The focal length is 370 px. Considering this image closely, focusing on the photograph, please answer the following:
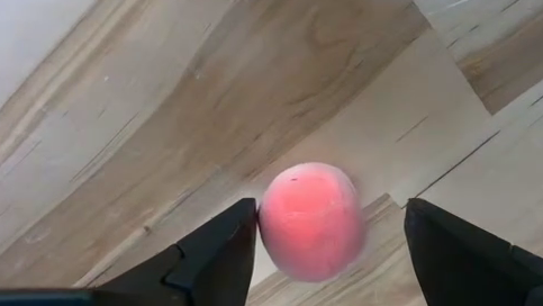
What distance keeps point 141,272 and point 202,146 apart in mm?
59

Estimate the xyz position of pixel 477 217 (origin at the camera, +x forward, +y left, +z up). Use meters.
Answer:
(0.120, -0.071, -0.022)

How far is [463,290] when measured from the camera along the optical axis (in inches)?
2.85

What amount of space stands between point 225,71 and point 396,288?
3.93 inches

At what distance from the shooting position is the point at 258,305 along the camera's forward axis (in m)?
0.142

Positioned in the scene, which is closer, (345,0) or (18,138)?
(345,0)

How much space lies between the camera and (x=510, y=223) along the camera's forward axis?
12.0cm

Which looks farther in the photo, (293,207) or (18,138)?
(18,138)

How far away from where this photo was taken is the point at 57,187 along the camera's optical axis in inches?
5.08

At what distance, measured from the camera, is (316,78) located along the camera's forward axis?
0.352ft

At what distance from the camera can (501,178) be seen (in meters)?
0.114

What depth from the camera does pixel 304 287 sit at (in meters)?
0.137

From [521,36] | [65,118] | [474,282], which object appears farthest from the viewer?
[65,118]

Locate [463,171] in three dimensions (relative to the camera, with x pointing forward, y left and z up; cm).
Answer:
(11.4, -6.3, -0.6)

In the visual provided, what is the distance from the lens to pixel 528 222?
0.390 ft

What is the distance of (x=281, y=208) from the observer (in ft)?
0.337

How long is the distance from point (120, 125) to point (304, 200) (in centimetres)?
6.3

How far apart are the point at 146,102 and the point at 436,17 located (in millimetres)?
89

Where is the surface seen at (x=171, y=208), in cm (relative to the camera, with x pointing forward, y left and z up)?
(12.8, 3.4, -1.9)

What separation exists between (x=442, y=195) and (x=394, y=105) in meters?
0.037

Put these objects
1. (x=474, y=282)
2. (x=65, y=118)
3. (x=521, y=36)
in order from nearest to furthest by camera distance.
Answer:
(x=474, y=282)
(x=521, y=36)
(x=65, y=118)

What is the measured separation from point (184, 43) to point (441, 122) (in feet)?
0.264

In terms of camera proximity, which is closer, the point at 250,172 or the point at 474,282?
the point at 474,282
